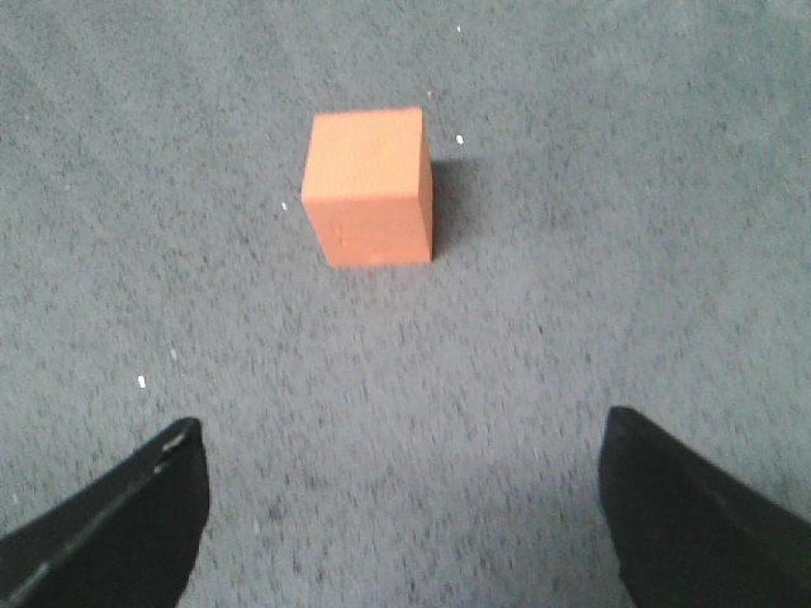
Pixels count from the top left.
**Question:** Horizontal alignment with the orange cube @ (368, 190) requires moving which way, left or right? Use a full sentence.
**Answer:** To line up with the orange cube @ (368, 190), the gripper must shift left.

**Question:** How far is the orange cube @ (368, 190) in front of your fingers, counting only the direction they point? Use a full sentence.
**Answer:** For the fingertips to be even with the orange cube @ (368, 190), the arm must advance 20.9 centimeters.

